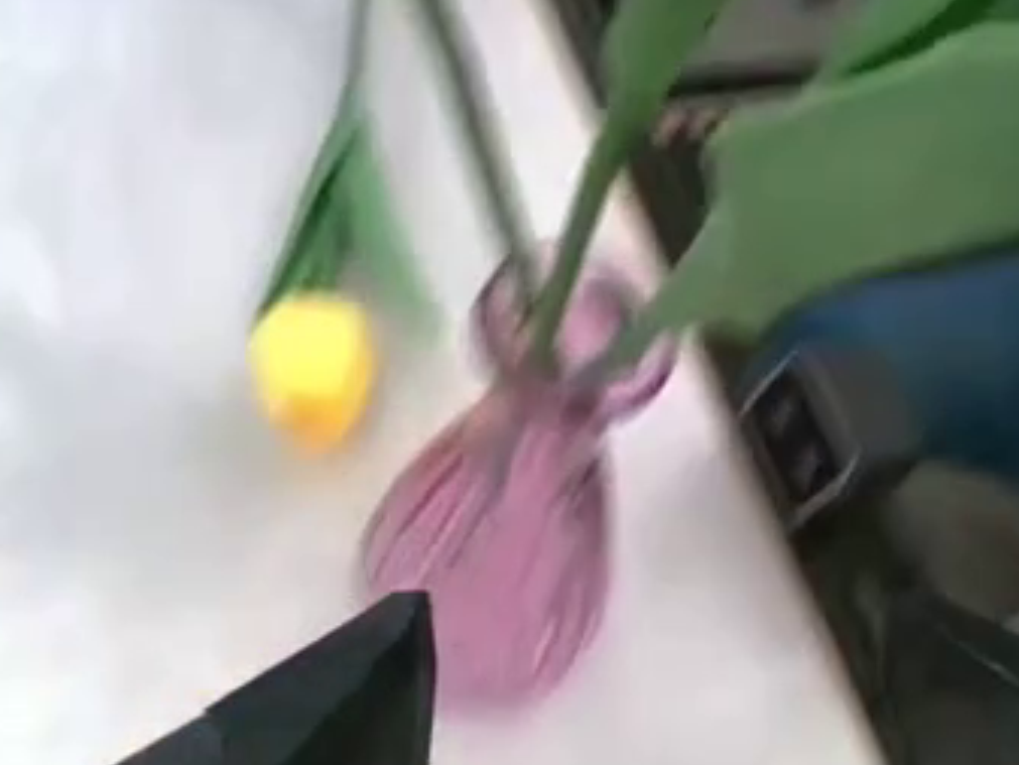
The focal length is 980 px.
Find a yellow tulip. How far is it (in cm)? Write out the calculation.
Pixel: (312, 358)
Opposite edges: (252, 371), (373, 371)
Apparent size = 373 − 252 = 121 px
Physical size ≈ 3.4 cm
Depth = focal length × physical size ÷ apparent size = 980 × 3.4 ÷ 121 = 27.5 cm
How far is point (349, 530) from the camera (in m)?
0.296
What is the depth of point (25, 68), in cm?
33.6
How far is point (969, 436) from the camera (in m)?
0.713
